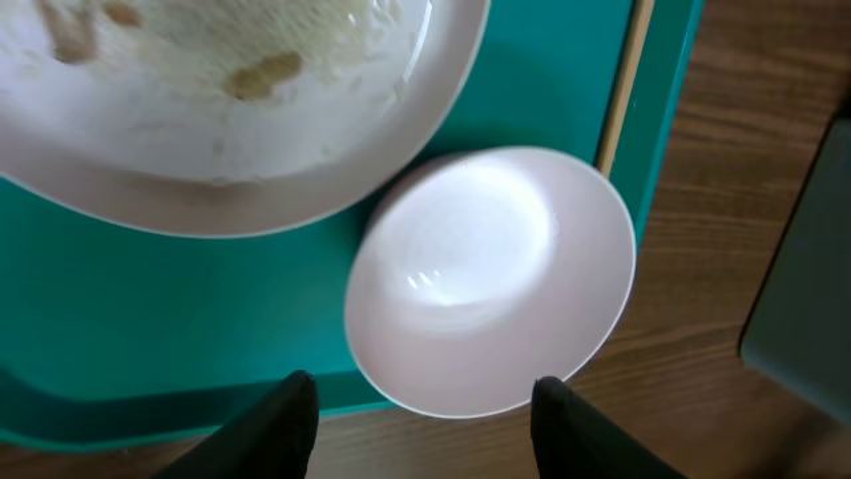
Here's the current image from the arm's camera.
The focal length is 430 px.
- For the fingers to point straight at the large white plate @ (108,160), how much horizontal and vertical travel is needed?
Options: 11.4 centimetres to the left; 3.0 centimetres down | 11.4 centimetres to the right; 3.0 centimetres up | 11.4 centimetres to the left; 3.0 centimetres up | 11.4 centimetres to the right; 3.0 centimetres down
- 11.4 centimetres to the left; 3.0 centimetres up
- Relative to my fingertips, how far to the side is the teal tray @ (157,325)?
Options: 11.8 centimetres to the left | 11.8 centimetres to the right
- 11.8 centimetres to the left
- what's the forward distance to the teal tray from the fingertips along the gripper's axis
Options: 8.3 centimetres | 14.6 centimetres | 45.8 centimetres | 25.9 centimetres
- 8.3 centimetres
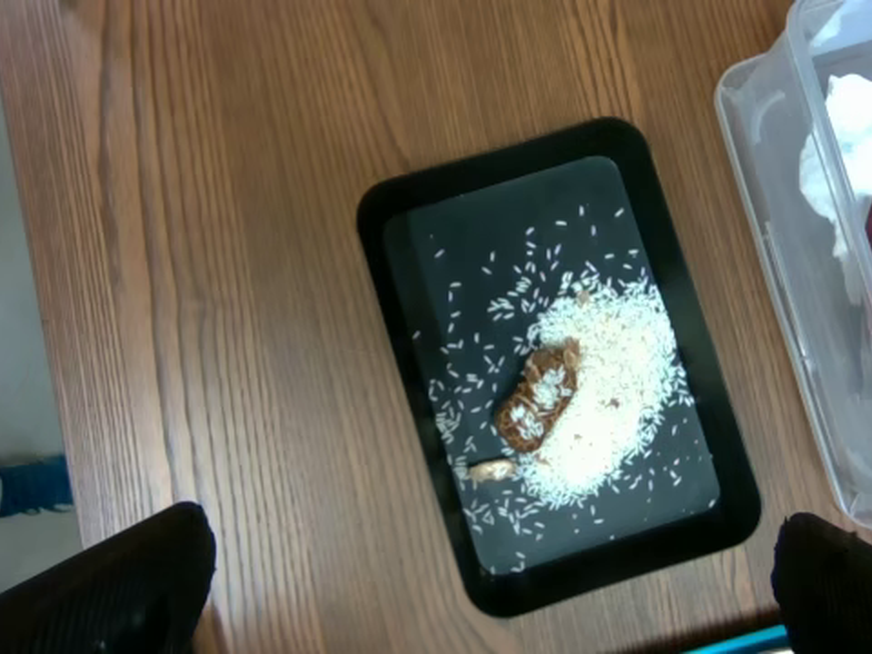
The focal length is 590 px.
- Relative to my fingertips, how far to the side is the black tray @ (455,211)?
Options: 2.8 centimetres to the right | 2.8 centimetres to the left
- 2.8 centimetres to the left
- what's the forward distance to the black tray from the fingertips along the gripper's axis
Options: 32.0 centimetres | 99.0 centimetres | 56.3 centimetres
- 32.0 centimetres
